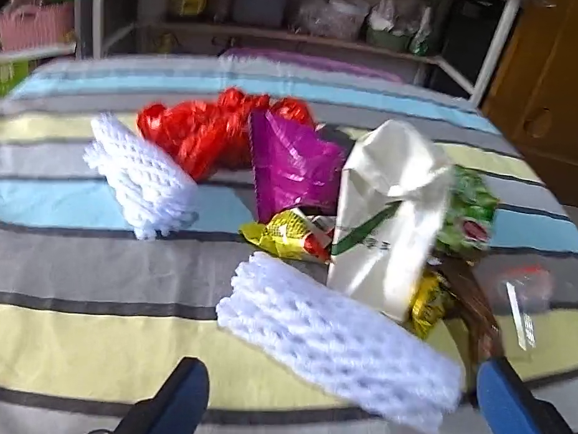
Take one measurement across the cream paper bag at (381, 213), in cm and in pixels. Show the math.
True size: about 4.6 cm
Edges: (339, 197), (436, 235)
Apparent size = sqrt((436 - 339)^2 + (235 - 197)^2) = 104 px
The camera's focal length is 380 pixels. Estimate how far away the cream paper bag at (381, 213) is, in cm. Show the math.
Distance = focal length * true size / apparent size = 380 * 4.6 / 104 = 16.8 cm
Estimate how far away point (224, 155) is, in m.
0.235
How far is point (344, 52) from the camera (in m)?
1.097
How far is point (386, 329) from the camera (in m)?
0.151
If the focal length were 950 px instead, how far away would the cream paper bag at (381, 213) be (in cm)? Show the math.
Distance = focal length * true size / apparent size = 950 * 4.6 / 104 = 42.0 cm
